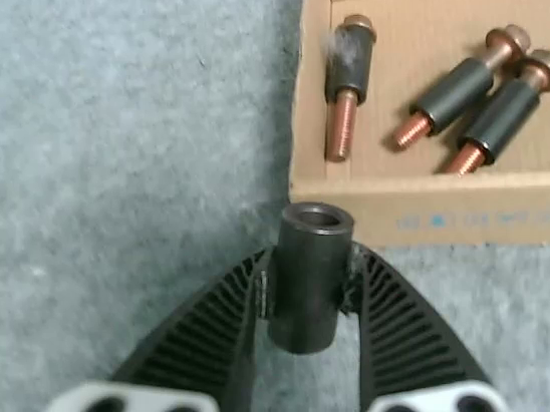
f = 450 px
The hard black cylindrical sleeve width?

2.2 cm, roughly.

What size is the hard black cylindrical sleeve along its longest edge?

I'd guess 4.1 cm.

